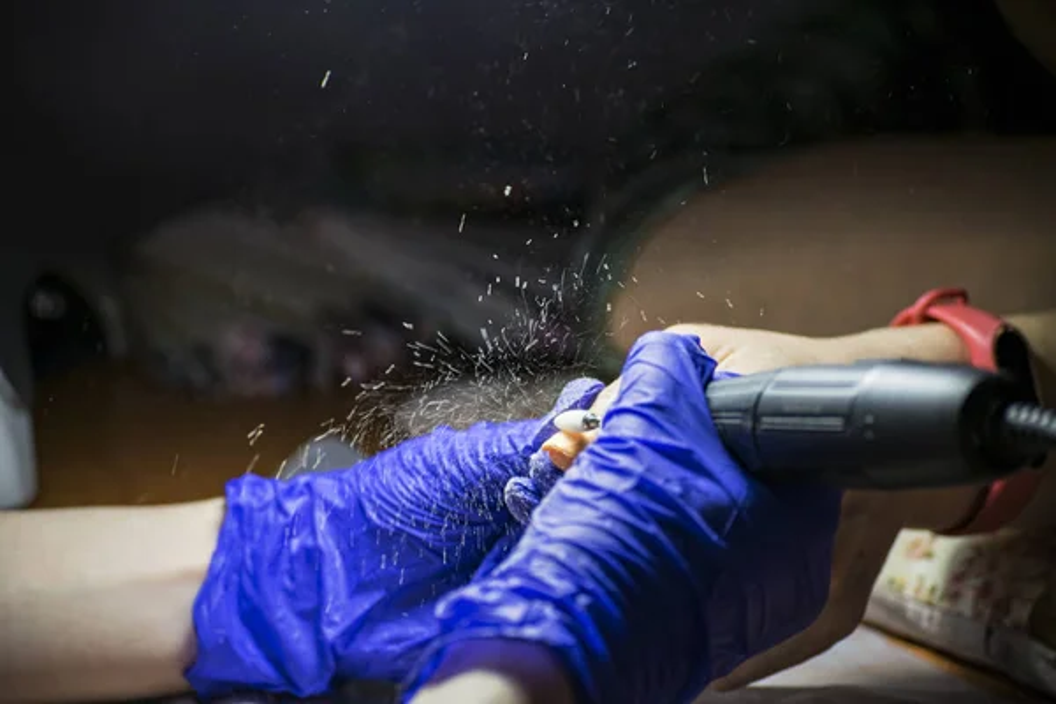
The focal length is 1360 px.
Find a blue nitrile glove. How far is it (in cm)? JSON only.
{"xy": [356, 557], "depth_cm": 51.9}
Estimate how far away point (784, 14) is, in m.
0.57
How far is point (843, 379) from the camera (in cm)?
34.9
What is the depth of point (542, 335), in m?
0.47
